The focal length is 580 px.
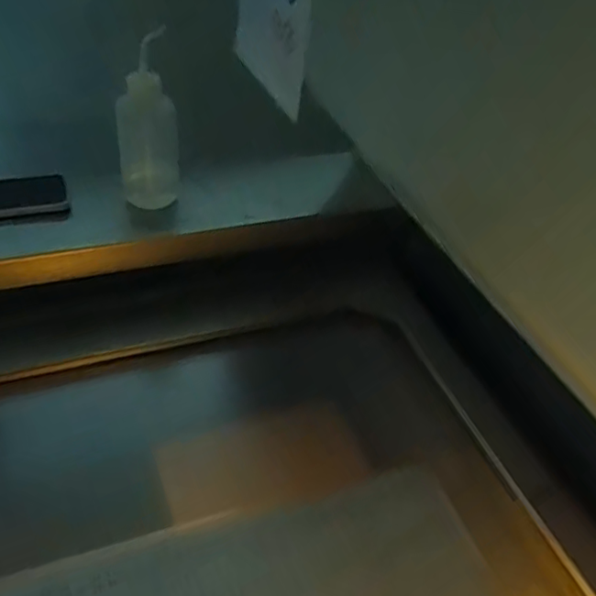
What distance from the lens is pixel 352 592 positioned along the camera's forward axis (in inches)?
21.84

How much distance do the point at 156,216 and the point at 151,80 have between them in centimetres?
16.8

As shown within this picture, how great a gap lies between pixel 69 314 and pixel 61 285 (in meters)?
0.046

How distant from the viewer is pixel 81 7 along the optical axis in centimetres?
59.0

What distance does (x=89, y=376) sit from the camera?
0.702m

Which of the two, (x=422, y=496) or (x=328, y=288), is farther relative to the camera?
(x=328, y=288)

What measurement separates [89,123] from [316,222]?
0.493 metres

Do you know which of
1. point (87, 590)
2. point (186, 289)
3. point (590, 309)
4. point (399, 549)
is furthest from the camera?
point (186, 289)

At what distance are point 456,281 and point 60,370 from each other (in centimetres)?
51.4

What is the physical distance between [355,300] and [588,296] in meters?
0.288

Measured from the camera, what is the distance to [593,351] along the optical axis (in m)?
0.659

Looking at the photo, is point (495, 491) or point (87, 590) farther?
point (495, 491)

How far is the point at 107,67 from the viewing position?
31.76 inches

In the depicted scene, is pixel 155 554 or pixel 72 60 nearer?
pixel 155 554

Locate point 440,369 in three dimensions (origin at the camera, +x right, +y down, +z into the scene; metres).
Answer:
(0.190, 0.095, 0.766)

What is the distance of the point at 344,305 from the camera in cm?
79.5

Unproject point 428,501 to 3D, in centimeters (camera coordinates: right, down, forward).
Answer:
(14.4, 22.5, 63.6)

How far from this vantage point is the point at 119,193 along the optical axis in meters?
0.731

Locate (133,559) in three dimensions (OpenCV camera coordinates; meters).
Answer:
(-0.157, 0.250, 0.550)

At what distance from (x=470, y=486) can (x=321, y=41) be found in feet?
1.625

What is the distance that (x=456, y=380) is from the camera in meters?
0.754

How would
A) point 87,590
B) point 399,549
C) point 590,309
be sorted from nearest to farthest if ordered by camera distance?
point 87,590
point 399,549
point 590,309

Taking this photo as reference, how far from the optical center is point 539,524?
640mm
